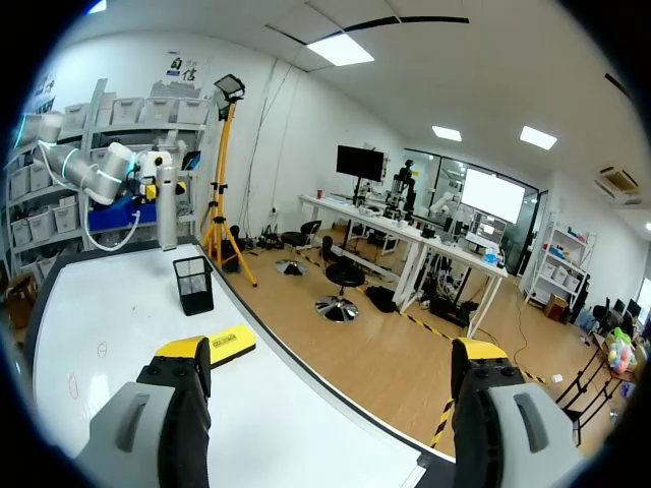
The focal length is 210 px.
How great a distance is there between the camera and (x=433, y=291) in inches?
92.30

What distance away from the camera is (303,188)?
3.300m

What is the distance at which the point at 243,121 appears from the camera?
7.048ft

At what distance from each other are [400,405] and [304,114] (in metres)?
3.539

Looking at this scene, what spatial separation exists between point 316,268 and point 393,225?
103.3cm

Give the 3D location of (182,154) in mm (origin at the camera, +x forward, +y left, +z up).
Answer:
(1381, 1270, 813)

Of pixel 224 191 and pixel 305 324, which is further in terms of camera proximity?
pixel 224 191

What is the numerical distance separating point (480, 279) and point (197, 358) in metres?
4.195

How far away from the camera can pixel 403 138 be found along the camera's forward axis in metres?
5.183

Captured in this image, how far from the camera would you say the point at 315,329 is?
4.973 ft

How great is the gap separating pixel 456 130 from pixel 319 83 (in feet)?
9.072

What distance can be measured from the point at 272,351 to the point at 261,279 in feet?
5.852

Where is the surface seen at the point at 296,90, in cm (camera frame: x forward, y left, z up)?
(247.9, 50.2, 230.0)

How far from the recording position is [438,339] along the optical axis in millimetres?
1586

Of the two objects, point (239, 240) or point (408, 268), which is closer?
point (408, 268)

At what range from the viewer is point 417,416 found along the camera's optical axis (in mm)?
878

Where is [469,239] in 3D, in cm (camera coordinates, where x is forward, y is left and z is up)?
(163.6, -124.0, 8.5)

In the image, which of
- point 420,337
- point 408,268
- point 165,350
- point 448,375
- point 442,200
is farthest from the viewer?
point 442,200

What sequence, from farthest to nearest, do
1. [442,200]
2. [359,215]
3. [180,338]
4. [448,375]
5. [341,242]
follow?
1. [341,242]
2. [442,200]
3. [359,215]
4. [448,375]
5. [180,338]

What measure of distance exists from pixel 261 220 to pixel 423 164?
453.3 centimetres

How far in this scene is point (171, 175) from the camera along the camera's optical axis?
1.092ft

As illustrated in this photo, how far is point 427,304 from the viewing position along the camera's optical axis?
210.0 centimetres

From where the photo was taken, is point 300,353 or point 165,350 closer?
point 165,350
